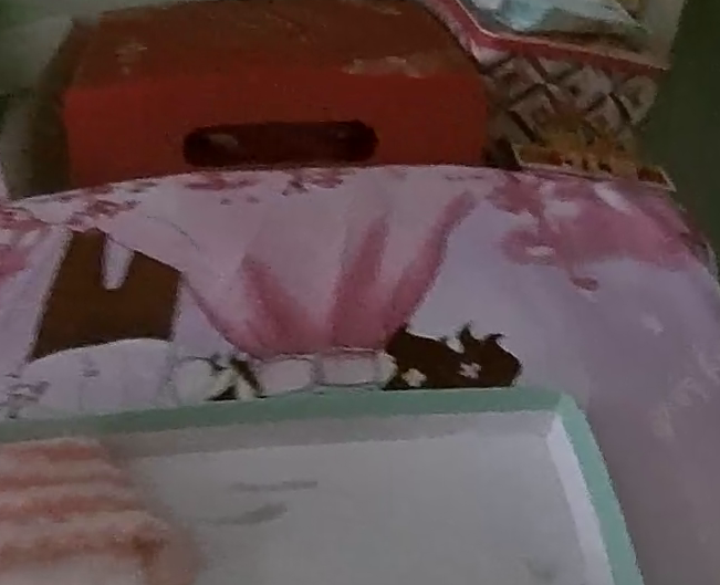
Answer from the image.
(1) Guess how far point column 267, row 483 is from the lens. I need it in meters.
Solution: It's about 0.274 m away.
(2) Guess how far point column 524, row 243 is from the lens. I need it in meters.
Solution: It's about 0.419 m away.
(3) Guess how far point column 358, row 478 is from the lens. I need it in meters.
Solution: It's about 0.279 m away.
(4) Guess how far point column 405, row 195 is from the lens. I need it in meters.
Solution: It's about 0.449 m away.
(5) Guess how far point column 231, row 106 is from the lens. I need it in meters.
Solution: It's about 0.516 m away.
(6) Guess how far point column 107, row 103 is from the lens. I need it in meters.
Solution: It's about 0.495 m away.
